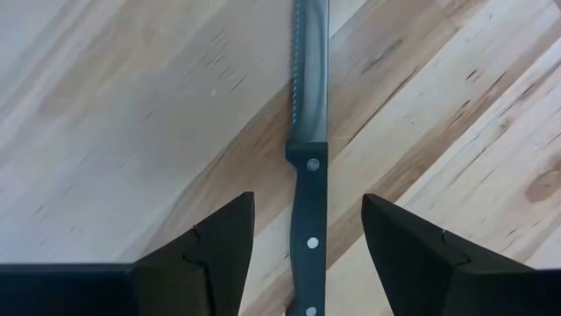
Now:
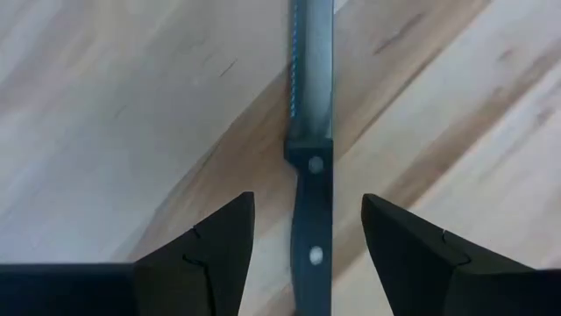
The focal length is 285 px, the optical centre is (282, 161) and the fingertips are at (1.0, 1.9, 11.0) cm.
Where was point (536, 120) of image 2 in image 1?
[499, 129]
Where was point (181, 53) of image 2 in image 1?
[198, 71]
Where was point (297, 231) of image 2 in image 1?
[296, 223]
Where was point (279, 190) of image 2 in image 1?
[280, 187]
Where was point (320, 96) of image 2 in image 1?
[316, 106]
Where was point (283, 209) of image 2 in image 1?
[284, 203]
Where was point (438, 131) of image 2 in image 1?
[417, 137]
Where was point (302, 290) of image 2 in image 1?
[300, 277]
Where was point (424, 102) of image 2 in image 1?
[405, 112]
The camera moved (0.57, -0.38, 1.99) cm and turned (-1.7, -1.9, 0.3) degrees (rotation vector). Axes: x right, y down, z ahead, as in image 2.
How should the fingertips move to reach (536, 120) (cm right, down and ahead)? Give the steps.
Same point in image 1: (499, 129)
Lens distortion: small
Corrected for the turn = (499, 129) rotated by (1.7, 1.9, -0.3) degrees = (515, 118)
Shift in x = 515 - 536 = -21 px
Pixels from centre = 515 - 282 = 233 px
Depth = (focal length * move right - pixels from centre * move ahead) / shift = (285 * 0.57 - 233 * 1.99) / (-21) = (162.45 - 463.67) / (-21) = -301.22 / (-21) = 14.3 cm
Right of the camera: about 12.9 cm
Down from the camera: about -2.1 cm
From the fingertips = (right, down, depth) - fingertips = (12.9, -2.1, 14.3) - (1.0, 1.9, 11.0) = (11.9, -4.0, 3.3) cm
Is that point where the fingertips would close? no
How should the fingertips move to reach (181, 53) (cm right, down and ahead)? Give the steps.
Same point in image 1: (198, 71)
Lens distortion: small
Corrected for the turn = (198, 71) rotated by (1.7, 1.9, -0.3) degrees = (207, 63)
Shift in x = 207 - 181 = 26 px
Pixels from centre = 207 - 282 = -75 px
Depth = (focal length * move right - pixels from centre * move ahead) / shift = (285 * 0.57 - (-75) * 1.99) / 26 = (162.45 - (-149.25)) / 26 = 311.7 / 26 = 12.0 cm
Right of the camera = (x - centre x) * depth / focal length = (181 - 282) * 12.0 / 285 = -4.3 cm
Down from the camera = (y - centre y) * depth / focal length = (53 - 161) * 12.0 / 285 = -4.5 cm
From the fingertips = (right, down, depth) - fingertips = (-4.3, -4.5, 12.0) - (1.0, 1.9, 11.0) = (-5.3, -6.4, 1.0) cm
Is that point where the fingertips would close? no
